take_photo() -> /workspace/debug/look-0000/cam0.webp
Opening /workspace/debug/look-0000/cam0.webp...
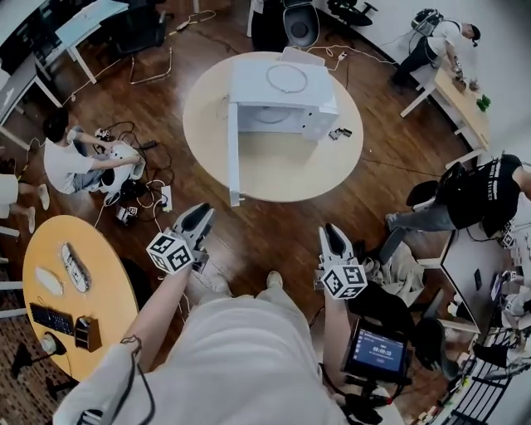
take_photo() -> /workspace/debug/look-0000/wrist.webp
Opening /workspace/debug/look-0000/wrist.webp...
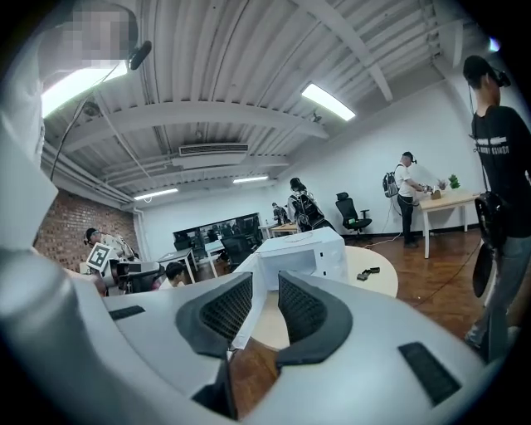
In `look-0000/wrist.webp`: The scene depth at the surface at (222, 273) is 2.8 m.
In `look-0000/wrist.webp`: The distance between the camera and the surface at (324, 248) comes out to 0.5 m.
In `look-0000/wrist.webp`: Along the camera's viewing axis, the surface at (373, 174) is 2.1 m out.
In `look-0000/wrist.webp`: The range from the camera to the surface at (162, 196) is 3.4 m.
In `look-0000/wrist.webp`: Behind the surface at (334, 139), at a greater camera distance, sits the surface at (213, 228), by 1.7 m.
